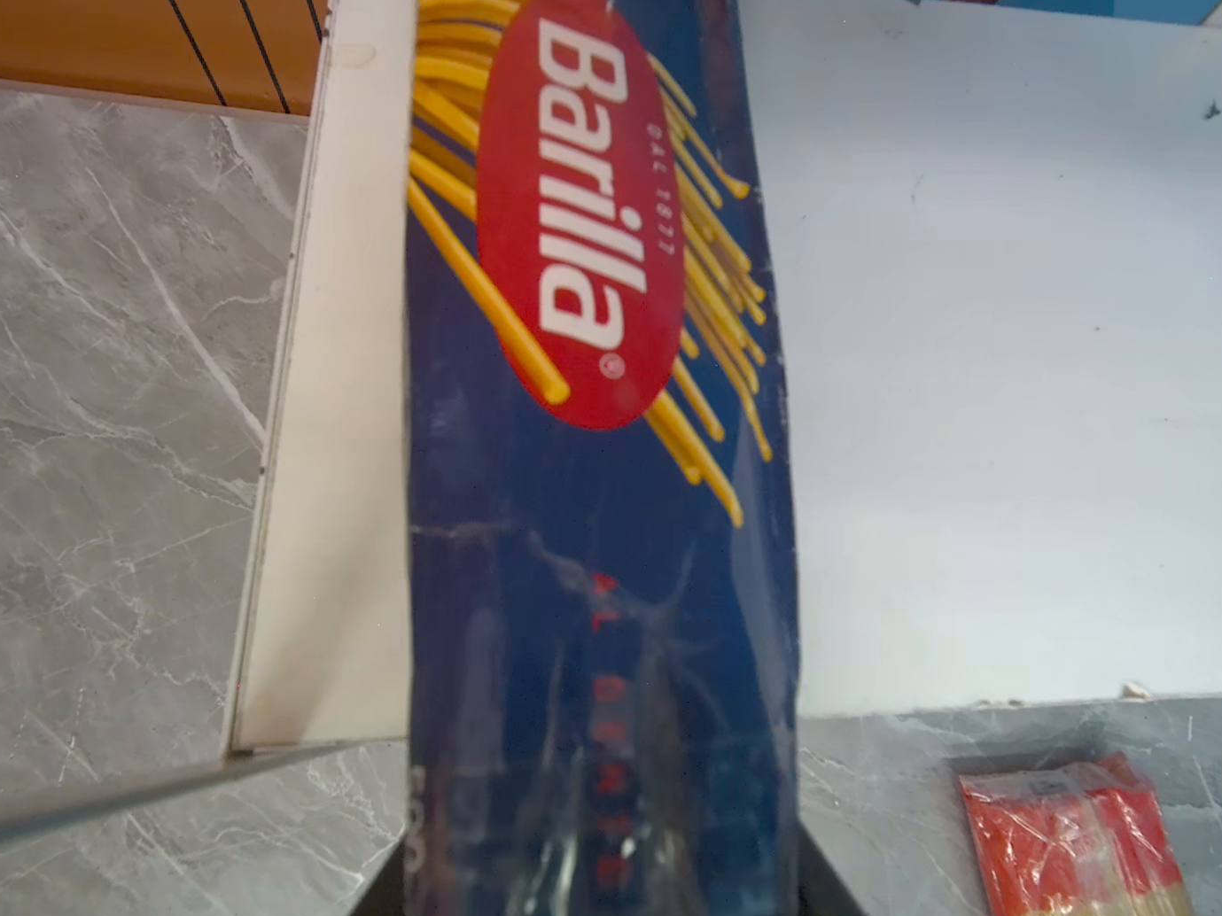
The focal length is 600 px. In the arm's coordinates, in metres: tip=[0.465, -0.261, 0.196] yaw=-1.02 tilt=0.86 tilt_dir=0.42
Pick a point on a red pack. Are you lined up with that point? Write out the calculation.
Red pack: at (1083, 876)
Spot straight below the gripper: (599, 823)
Gap right in the image: about 0.220 m
Gap up in the image: about -0.039 m
Image right, in the arm's axes = (cos(yaw), sin(yaw)) = (cos(-1.02), sin(-1.02)) = (0.523, -0.852)
Image up, in the arm's axes = (-sin(yaw), cos(yaw)) = (0.852, 0.523)
Move = gap right * image right + gap up * image up = 0.220 * (0.523, -0.852) + (-0.039) * (0.852, 0.523) = (0.082, -0.208) m
New position = tip + move = (0.465, -0.261) + (0.082, -0.208) = (0.547, -0.469) m
Distance to move = sqrt(0.082^2 + (-0.208)^2) = 0.224 m
Lined up (within 0.02 m)? 0.224 >= 0.02, so no
